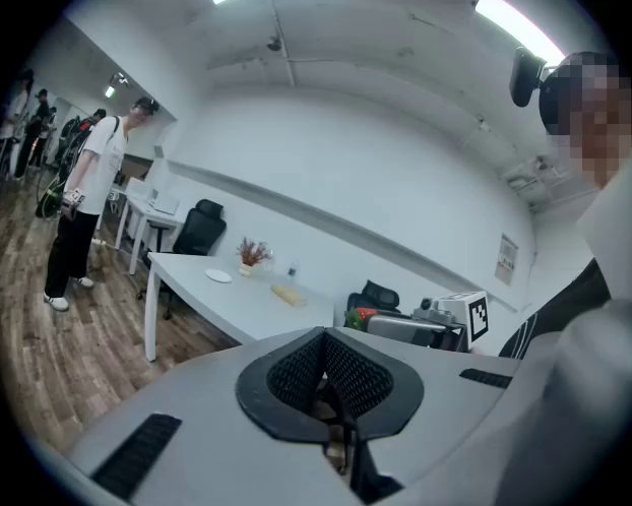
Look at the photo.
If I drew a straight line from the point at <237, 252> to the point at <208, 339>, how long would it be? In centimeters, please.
98 cm
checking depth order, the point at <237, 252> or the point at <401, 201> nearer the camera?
The point at <401, 201>
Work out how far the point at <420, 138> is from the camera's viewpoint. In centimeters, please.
124 cm
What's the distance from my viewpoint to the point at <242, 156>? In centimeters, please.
145 cm
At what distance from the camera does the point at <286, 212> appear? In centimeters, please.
151 cm
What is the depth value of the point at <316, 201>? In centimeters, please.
133 cm
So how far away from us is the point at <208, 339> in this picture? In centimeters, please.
129 cm
